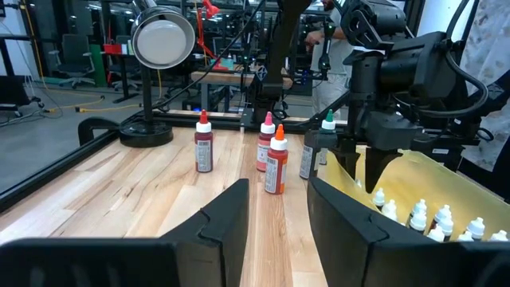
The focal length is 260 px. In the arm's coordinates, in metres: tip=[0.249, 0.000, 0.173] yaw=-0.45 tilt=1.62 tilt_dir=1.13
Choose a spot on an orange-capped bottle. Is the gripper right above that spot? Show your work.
Orange-capped bottle: at (276, 152)
Where the gripper would land: below the picture
Error right in the picture ≈ 0.024 m
Error up in the picture ≈ 0.302 m
Picture right, in the arm's axes = (cos(yaw), sin(yaw)) = (cos(-0.45), sin(-0.45)) = (0.900, -0.435)
Picture up, in the arm's axes = (-sin(yaw), cos(yaw)) = (0.435, 0.900)
Move = error right × picture right + error up × picture up = 0.024 × (0.900, -0.435) + 0.302 × (0.435, 0.900) = (0.153, 0.261) m
Target = tip + move = (0.249, 0.000) + (0.153, 0.261) = (0.402, 0.261) m
Distance to move = √(0.153² + 0.261²) = 0.303 m
Lined up (within 0.02 m)? 0.303 ≥ 0.02, so no
